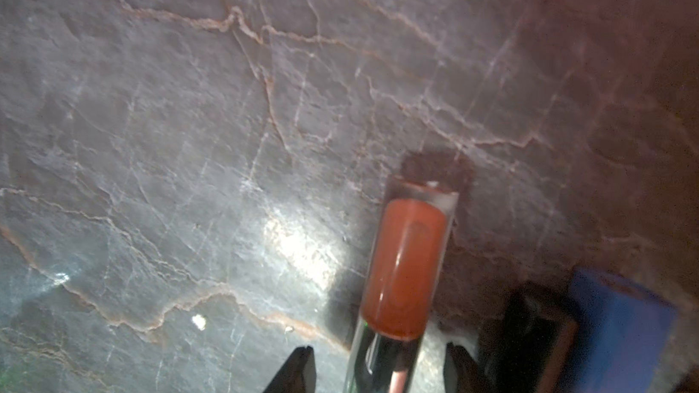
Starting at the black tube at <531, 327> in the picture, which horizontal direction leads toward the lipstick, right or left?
left
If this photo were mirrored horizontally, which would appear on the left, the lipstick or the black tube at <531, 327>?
the black tube
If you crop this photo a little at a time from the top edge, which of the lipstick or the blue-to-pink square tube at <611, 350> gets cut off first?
the lipstick
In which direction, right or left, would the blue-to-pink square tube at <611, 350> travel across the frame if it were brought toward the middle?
left
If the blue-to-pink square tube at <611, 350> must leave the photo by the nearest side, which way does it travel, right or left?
right
